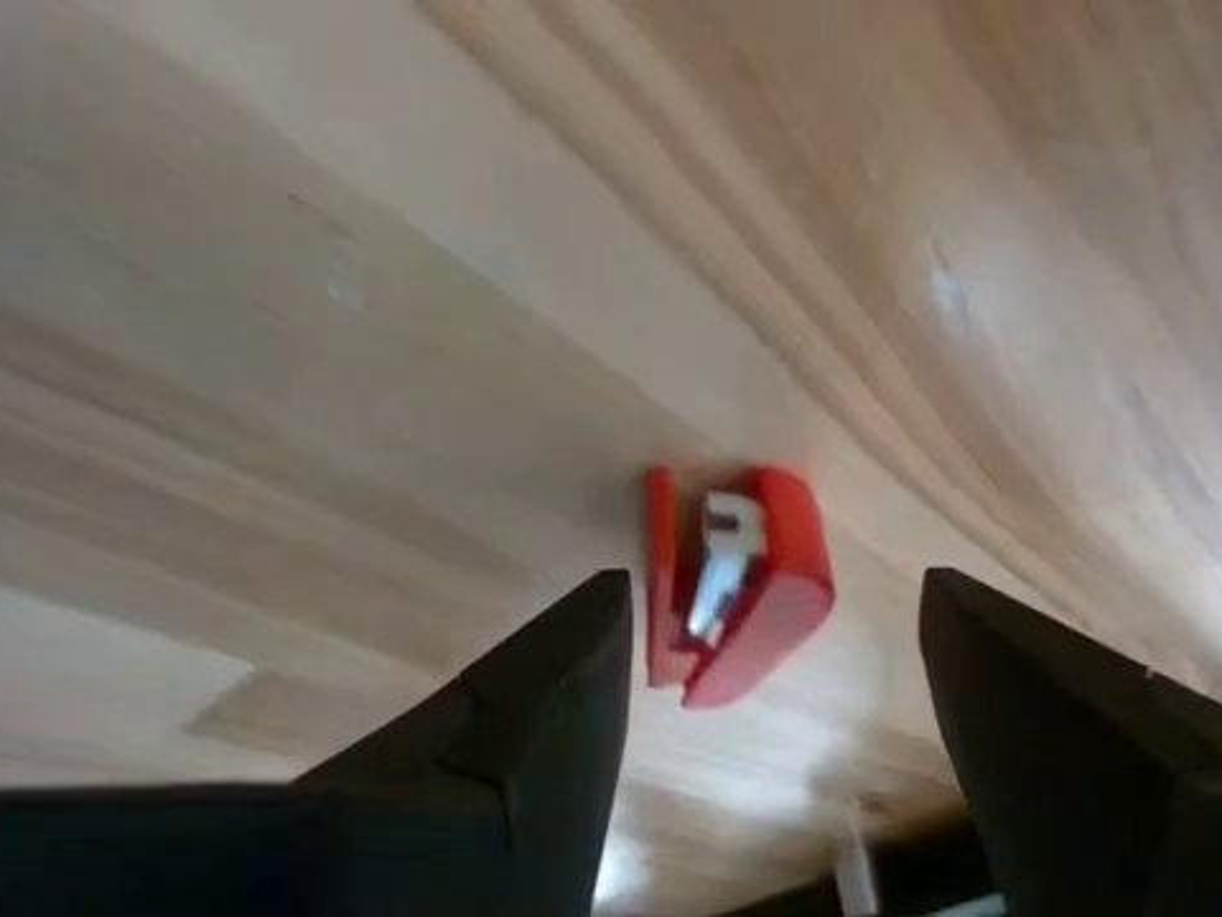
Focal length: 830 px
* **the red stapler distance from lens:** 11 centimetres.
